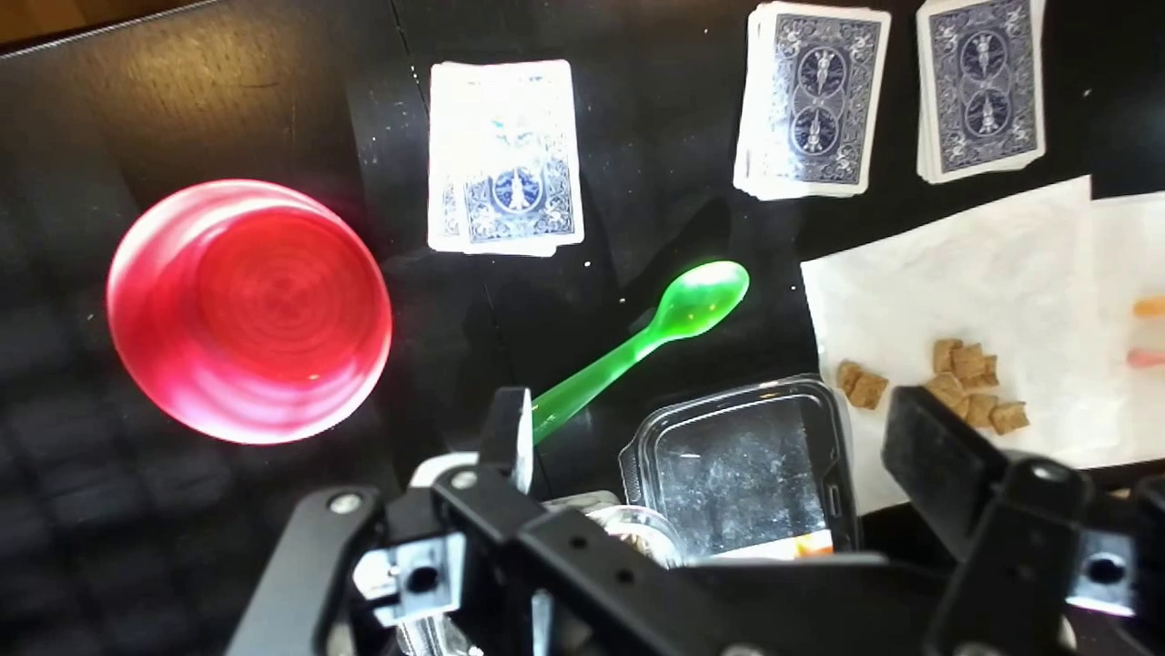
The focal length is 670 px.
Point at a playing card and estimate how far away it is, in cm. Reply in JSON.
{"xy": [980, 117], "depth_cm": 35.0}
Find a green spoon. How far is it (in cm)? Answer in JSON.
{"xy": [705, 292], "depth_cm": 36.1}
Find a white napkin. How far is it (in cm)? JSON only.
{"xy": [1013, 276], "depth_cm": 37.7}
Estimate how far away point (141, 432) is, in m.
0.357
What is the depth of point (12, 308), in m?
0.334
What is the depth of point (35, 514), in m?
0.363
